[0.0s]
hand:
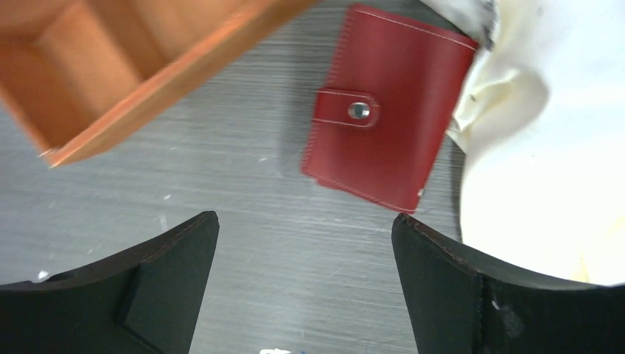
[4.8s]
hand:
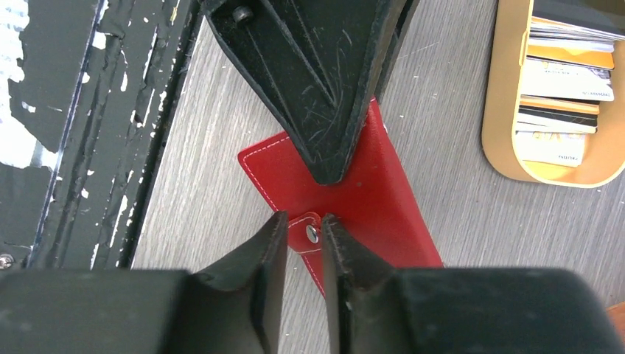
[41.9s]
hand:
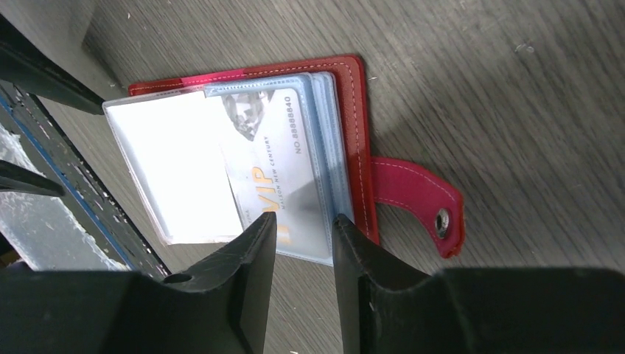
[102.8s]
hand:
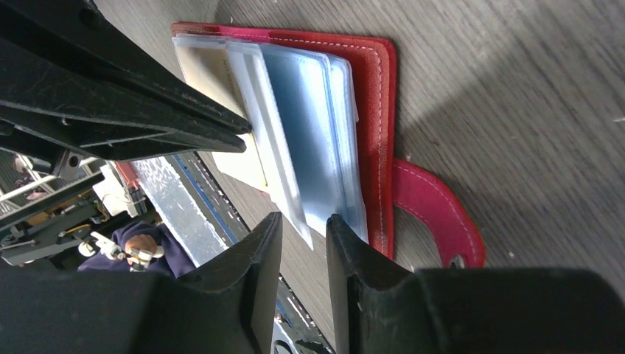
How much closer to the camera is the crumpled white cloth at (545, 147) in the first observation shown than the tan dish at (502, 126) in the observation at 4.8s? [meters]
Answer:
0.085m
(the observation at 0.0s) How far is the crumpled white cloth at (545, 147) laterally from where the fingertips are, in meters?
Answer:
Right: 0.118m
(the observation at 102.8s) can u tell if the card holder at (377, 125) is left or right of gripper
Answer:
Right
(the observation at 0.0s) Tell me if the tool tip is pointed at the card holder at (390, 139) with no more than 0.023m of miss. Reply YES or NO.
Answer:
NO
